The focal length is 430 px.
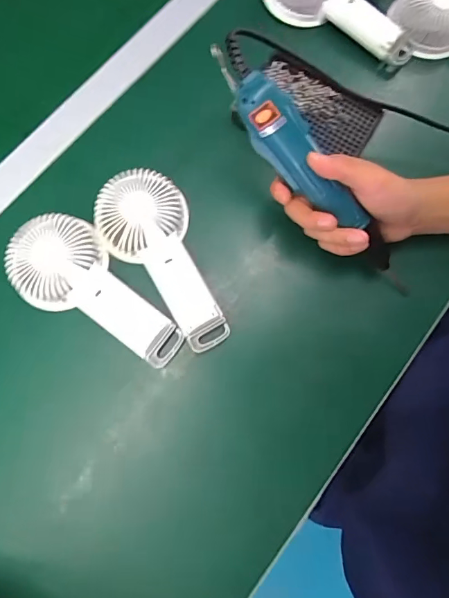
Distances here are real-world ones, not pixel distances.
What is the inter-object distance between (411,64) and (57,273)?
0.445 metres

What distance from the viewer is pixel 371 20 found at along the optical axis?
0.446 m

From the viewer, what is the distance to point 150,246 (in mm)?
384

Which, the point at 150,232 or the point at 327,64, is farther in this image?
the point at 327,64

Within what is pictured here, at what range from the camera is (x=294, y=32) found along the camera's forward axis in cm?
46.0

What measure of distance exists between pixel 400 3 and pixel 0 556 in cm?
66.5

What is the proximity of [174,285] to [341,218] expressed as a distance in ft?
0.520

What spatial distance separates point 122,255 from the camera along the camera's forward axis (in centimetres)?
41.0

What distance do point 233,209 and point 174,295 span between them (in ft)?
0.477

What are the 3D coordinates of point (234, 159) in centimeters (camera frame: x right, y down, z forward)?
(1.1, -16.0, 46.4)

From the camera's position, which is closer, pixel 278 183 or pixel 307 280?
pixel 278 183

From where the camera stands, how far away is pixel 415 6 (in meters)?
0.435

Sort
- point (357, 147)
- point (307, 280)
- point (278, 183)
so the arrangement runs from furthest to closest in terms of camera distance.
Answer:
point (307, 280) > point (357, 147) > point (278, 183)

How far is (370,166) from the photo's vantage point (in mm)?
336

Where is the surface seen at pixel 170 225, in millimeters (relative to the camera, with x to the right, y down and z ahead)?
(-51, -71, 385)

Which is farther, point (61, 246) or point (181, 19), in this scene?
point (181, 19)

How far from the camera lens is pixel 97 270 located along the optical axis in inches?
15.07

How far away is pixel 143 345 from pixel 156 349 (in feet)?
0.041

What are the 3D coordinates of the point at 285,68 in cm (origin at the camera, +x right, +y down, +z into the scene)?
(6.6, -25.1, 43.4)

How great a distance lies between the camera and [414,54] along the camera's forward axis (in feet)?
1.494

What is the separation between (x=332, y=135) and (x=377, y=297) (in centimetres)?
17.3

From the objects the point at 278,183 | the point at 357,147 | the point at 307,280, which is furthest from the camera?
the point at 307,280

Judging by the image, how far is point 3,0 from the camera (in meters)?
0.667
